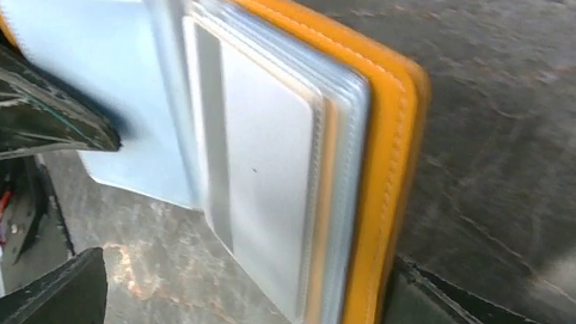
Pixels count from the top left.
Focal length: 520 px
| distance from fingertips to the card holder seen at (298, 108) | 0.054 metres |
